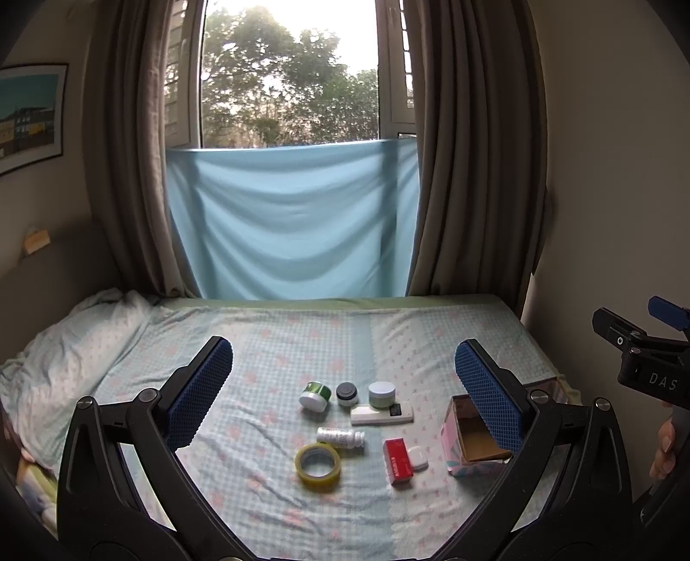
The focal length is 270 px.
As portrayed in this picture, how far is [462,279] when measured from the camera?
1.078m

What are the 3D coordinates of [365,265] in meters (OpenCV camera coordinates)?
(0.095, 0.004, 1.254)

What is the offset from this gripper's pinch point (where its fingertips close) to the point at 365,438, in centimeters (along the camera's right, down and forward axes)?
(4.6, 37.2, 39.6)

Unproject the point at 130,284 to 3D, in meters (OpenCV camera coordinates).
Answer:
(-1.082, 0.102, 1.013)

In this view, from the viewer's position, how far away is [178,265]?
3.669ft

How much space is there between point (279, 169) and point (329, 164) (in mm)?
220

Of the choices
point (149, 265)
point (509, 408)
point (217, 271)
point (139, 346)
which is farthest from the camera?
point (217, 271)

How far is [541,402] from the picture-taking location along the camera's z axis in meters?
0.061

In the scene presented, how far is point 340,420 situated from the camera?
57.7 cm

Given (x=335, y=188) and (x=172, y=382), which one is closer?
(x=172, y=382)

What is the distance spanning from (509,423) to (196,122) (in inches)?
54.68

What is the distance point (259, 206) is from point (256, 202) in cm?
2.3

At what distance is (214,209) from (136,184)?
1.357 ft

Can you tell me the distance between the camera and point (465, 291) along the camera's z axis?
1.100 m

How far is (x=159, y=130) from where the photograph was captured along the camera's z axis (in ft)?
2.614

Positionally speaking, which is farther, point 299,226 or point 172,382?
point 299,226

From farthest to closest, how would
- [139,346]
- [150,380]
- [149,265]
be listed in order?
[149,265] > [139,346] > [150,380]

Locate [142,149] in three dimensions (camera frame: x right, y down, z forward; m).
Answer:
(-0.812, -0.460, 0.762)

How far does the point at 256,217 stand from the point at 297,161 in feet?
1.029

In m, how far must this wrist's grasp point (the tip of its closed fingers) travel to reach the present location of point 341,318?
0.827

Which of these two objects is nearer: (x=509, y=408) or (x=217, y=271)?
(x=509, y=408)

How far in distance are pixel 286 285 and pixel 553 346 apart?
1.257 metres

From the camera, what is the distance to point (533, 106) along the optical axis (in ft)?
2.351

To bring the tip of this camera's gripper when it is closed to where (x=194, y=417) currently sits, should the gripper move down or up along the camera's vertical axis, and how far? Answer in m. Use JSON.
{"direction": "down", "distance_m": 0.021}

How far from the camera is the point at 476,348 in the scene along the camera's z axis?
98 mm

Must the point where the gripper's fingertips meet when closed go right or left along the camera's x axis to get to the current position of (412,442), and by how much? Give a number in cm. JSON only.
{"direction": "right", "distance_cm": 15.7}

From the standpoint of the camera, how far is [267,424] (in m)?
0.551
